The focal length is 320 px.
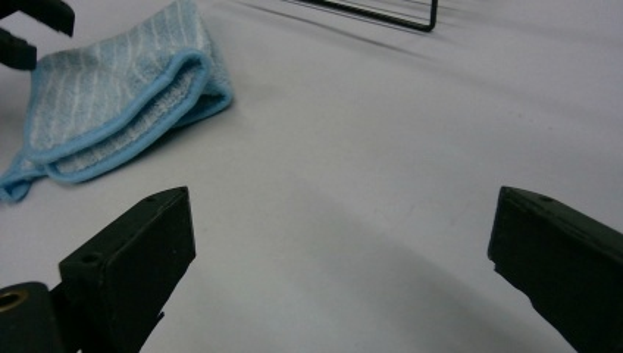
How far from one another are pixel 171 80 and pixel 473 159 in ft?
0.59

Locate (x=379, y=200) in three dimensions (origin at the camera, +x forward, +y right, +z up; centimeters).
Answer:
(15.8, 3.4, -1.2)

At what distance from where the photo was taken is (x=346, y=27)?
0.833 feet

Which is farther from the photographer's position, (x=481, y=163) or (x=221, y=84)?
(x=221, y=84)

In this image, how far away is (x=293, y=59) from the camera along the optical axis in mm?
244

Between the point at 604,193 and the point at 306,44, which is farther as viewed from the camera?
the point at 306,44

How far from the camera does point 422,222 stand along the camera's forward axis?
14.7cm

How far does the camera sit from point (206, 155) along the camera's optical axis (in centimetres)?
20.3

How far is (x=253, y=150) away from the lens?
197 millimetres

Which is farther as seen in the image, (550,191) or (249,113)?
(249,113)

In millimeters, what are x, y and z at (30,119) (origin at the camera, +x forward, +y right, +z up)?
(227, -201, 40)

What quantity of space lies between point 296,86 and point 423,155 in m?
0.10

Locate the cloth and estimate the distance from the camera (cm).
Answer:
[116, 94], 22.2 cm

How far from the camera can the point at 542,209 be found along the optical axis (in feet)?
0.24

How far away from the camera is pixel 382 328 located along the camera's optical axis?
4.93 inches

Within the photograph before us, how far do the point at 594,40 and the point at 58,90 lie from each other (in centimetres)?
36.5

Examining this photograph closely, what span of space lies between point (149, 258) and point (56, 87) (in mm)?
251

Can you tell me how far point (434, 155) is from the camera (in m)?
0.17
